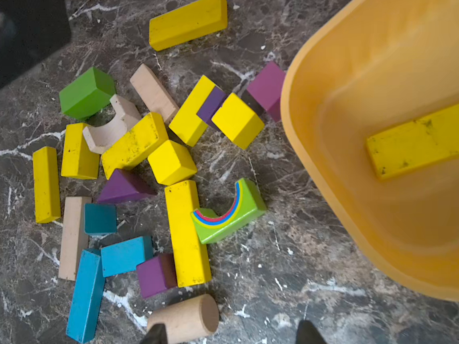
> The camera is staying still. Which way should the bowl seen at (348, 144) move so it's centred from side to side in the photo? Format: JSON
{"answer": "left"}
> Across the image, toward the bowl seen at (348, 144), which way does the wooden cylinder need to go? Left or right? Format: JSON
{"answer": "right"}
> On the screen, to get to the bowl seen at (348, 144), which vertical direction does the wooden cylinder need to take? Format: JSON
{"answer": "up"}
